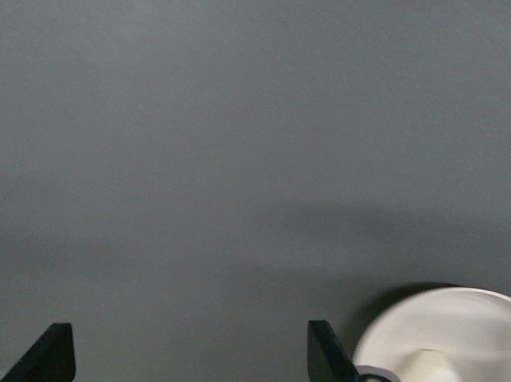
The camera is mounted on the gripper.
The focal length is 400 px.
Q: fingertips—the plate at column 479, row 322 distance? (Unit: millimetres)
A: ~385 millimetres.
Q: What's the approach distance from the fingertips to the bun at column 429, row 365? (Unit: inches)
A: ~10 inches.
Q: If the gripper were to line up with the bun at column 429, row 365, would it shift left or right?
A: Right.
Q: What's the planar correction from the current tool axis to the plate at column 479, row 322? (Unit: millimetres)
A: 283 millimetres right, 91 millimetres down.
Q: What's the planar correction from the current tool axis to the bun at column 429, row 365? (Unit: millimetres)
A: 234 millimetres right, 139 millimetres down.
